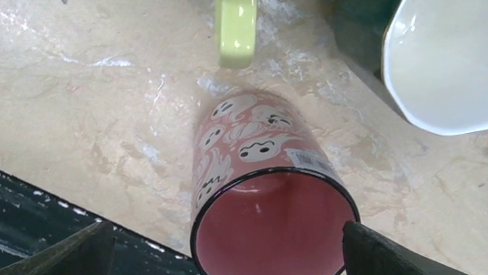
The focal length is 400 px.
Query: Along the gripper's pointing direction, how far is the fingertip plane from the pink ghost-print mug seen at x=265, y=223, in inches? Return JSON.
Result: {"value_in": 3.4}
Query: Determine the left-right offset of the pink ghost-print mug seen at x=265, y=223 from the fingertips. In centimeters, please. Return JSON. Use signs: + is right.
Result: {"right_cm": 2.6}
